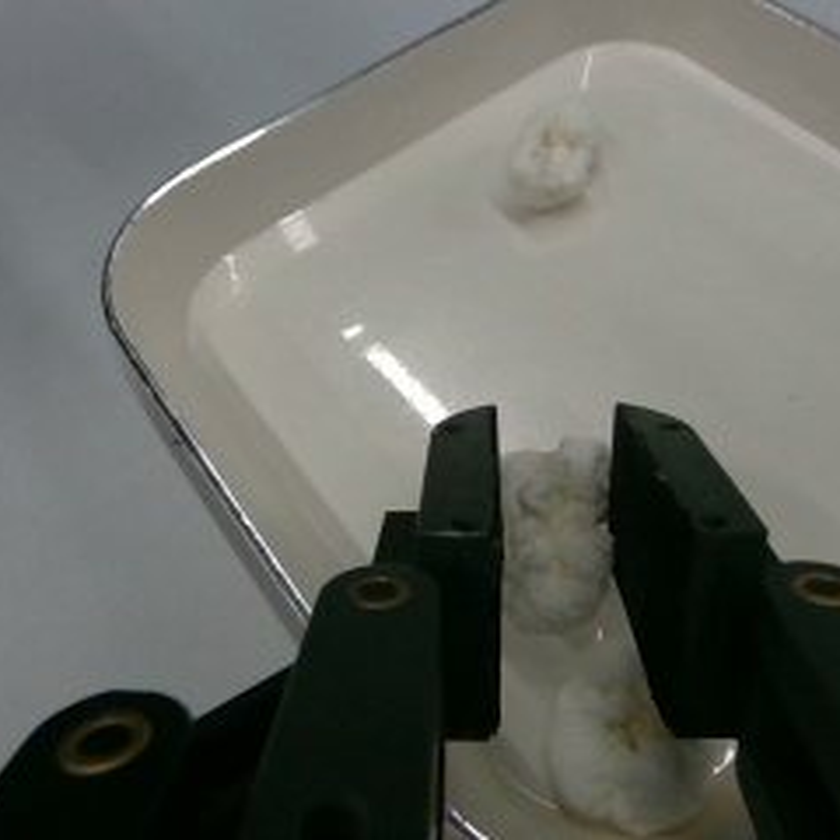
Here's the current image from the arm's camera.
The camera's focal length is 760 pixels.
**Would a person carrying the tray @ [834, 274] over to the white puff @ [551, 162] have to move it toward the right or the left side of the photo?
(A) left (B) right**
(A) left

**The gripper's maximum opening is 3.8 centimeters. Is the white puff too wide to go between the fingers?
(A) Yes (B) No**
(B) No

